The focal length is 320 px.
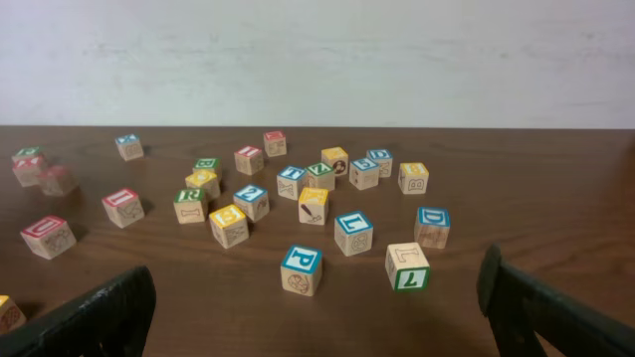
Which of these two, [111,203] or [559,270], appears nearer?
[559,270]

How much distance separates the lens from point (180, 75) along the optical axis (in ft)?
1.917

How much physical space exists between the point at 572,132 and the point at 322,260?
0.560m

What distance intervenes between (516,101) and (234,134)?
523mm

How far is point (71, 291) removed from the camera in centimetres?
30.1

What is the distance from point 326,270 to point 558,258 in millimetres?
239

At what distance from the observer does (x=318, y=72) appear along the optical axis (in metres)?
0.575

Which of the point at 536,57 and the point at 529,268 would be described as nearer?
the point at 529,268

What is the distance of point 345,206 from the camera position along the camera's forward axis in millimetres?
410

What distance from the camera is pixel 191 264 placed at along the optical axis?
328 millimetres

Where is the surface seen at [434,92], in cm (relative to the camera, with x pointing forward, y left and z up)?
(58.8, -21.3, 15.6)

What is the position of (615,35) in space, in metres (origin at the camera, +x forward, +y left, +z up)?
(0.528, -0.487, 0.234)

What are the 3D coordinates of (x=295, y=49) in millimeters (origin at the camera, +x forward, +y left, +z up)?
(556, 38, 223)

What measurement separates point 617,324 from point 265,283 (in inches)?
10.88

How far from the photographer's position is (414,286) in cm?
29.4

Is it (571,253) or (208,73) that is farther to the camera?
(208,73)

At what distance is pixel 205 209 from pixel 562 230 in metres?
0.417

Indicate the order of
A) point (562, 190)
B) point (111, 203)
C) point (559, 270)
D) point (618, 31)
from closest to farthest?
point (559, 270) → point (111, 203) → point (562, 190) → point (618, 31)

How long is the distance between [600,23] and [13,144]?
1027mm

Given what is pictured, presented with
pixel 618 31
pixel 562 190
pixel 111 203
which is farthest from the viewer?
pixel 618 31

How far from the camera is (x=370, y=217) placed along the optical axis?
390 mm

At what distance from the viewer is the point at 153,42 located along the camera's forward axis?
556 mm

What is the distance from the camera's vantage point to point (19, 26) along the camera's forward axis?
0.549 m
